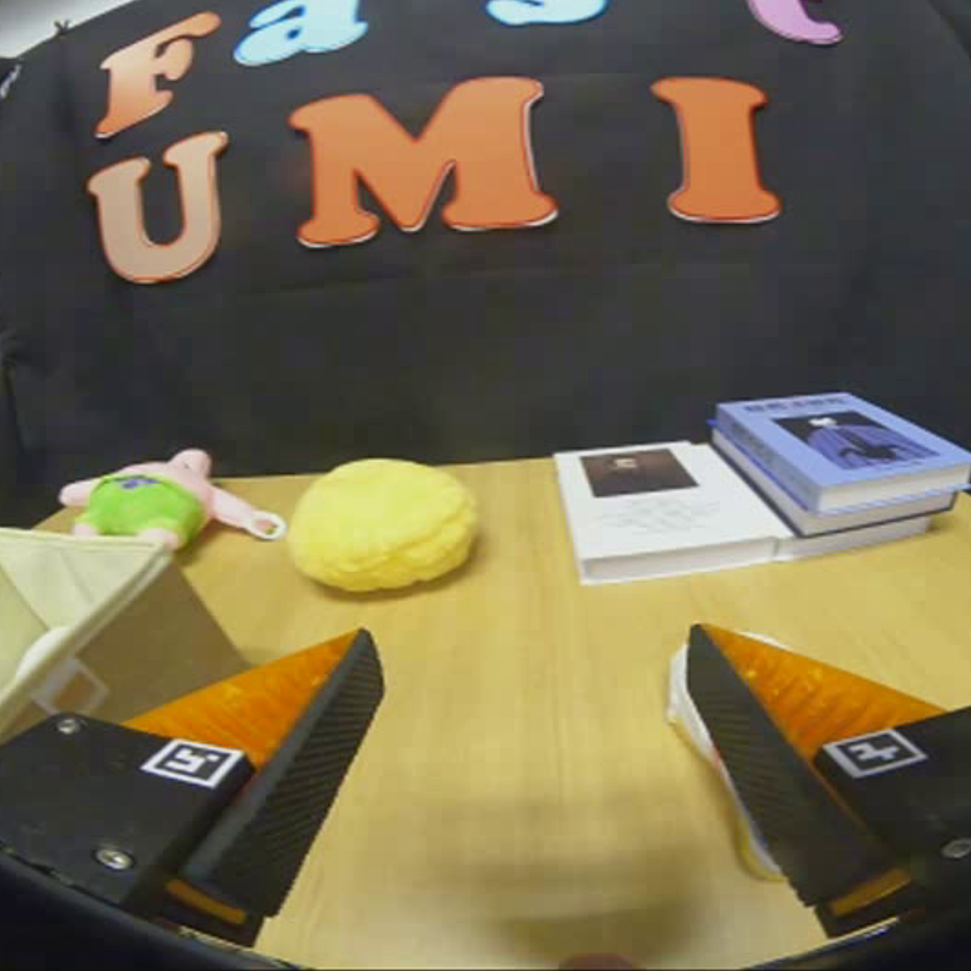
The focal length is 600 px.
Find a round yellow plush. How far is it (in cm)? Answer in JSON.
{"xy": [380, 532], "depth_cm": 42.5}
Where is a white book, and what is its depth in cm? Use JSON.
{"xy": [665, 513], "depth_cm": 51.5}
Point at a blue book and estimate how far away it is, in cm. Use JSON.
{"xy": [836, 449], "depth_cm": 47.3}
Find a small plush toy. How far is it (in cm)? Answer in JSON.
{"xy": [152, 499], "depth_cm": 48.8}
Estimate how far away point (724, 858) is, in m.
0.194
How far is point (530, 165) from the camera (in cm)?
75.1
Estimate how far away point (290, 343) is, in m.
0.831
